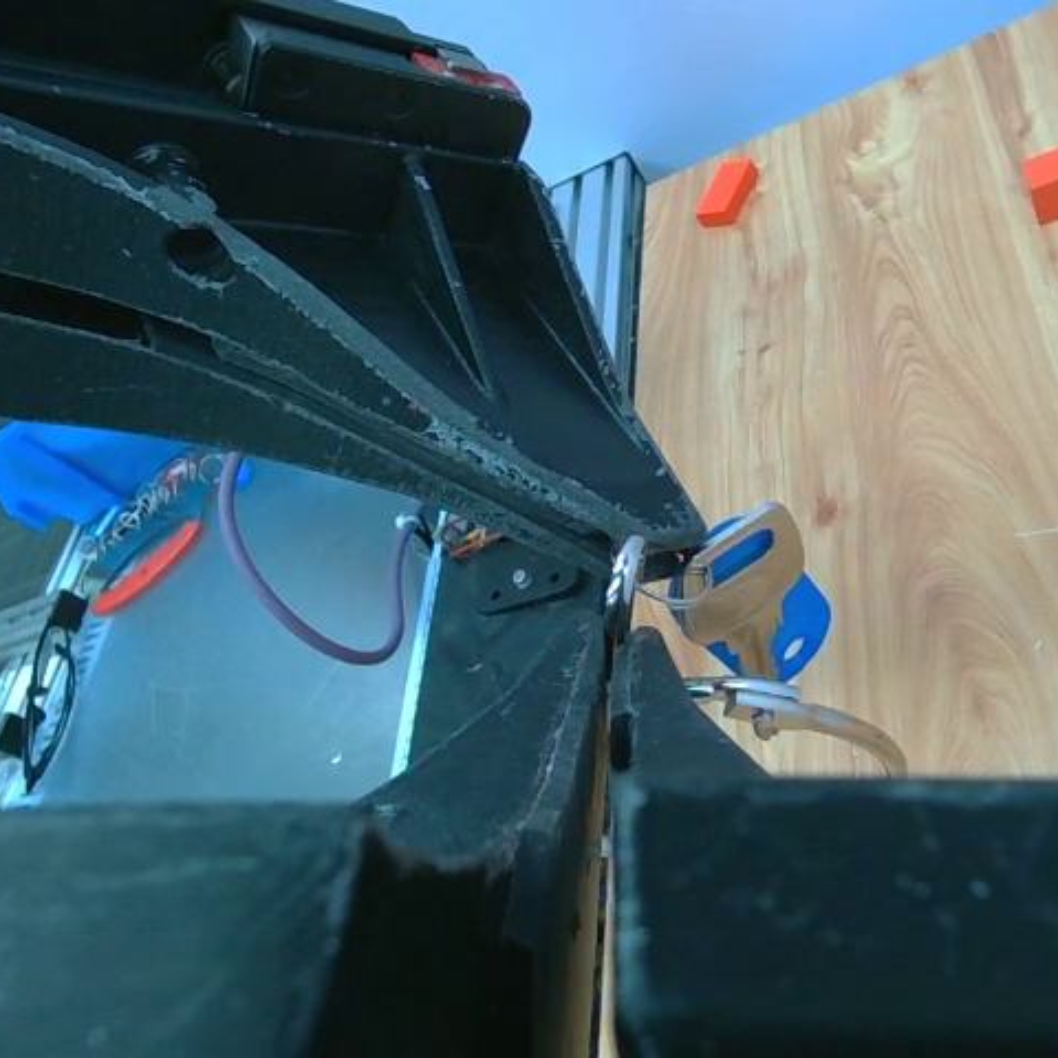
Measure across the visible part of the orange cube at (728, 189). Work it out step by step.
Actual size ≈ 5.4 cm
Edges: (709, 226), (745, 160)
Size in the image = √((745 − 709)² + (226 − 160)²) = 75 px
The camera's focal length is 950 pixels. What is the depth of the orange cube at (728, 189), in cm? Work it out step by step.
Distance = focal length × actual size / size in the image = 950 × 5.4 / 75 = 68.4 cm
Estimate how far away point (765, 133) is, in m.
0.730
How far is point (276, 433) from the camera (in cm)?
14.6
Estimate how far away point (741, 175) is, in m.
0.644
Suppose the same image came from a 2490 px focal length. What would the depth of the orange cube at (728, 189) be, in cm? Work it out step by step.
Distance = focal length × actual size / size in the image = 2490 × 5.4 / 75 = 179.3 cm
